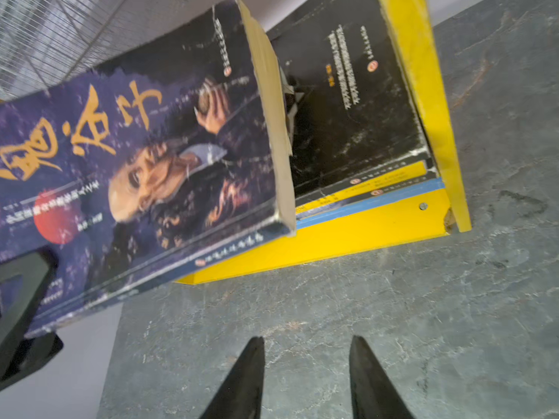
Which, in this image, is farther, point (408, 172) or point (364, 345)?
point (408, 172)

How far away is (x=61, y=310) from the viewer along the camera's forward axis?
17.2 centimetres

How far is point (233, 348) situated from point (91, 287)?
333 mm

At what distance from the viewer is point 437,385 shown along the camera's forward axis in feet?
0.83

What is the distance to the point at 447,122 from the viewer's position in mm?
122

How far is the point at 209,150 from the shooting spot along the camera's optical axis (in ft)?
0.47

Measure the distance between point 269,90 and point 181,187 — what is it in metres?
0.07

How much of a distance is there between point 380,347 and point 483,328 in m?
0.11

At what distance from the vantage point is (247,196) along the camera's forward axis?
0.424ft

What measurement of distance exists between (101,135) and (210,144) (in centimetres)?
8.5

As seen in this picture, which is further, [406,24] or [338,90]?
[338,90]

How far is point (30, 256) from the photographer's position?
0.589ft

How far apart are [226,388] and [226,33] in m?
0.17

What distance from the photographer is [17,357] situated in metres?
0.20

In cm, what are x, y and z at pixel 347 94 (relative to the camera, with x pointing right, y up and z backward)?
(4.4, 6.9, -15.9)

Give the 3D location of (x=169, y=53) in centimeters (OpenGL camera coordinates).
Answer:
(-6.8, 9.2, -16.8)

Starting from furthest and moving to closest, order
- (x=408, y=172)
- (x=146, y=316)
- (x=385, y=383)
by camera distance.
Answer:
(x=146, y=316)
(x=408, y=172)
(x=385, y=383)

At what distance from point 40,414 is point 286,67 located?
0.86m

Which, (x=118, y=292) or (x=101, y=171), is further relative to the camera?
(x=101, y=171)

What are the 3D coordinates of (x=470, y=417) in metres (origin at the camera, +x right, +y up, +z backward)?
(0.183, -0.187, -0.229)

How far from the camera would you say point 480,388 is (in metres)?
0.23

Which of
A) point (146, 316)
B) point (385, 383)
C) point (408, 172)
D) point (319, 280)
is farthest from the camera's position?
point (146, 316)

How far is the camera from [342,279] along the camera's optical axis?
353mm
